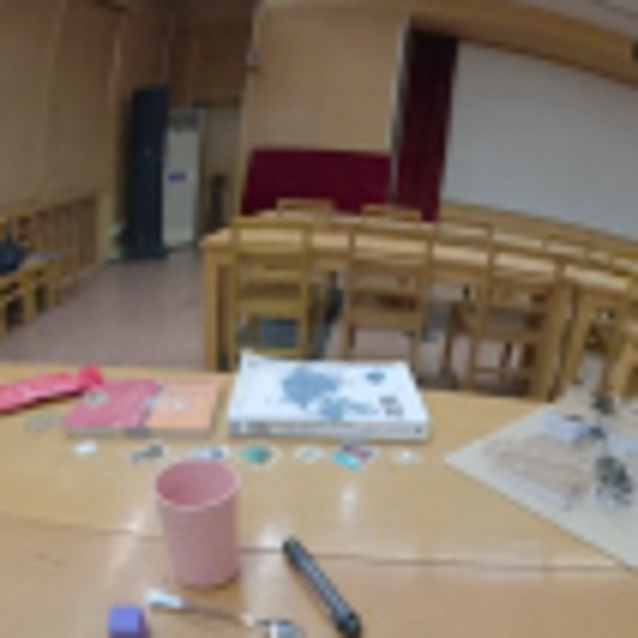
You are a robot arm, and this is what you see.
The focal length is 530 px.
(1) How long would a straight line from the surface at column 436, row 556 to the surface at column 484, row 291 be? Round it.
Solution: 200 cm.
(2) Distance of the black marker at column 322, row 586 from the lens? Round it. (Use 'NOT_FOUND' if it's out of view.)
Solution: 43 cm.
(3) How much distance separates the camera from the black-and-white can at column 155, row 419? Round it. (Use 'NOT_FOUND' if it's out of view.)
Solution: NOT_FOUND
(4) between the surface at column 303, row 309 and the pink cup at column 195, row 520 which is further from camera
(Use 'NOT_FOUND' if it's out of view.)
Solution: The surface at column 303, row 309.
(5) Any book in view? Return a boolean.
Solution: True
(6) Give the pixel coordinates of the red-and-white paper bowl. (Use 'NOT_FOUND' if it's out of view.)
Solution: NOT_FOUND
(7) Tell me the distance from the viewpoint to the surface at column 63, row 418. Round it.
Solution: 76 cm.
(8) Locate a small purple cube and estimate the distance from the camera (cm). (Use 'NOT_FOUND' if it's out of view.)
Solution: column 129, row 628, 35 cm
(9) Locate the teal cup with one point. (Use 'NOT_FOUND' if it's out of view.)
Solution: NOT_FOUND
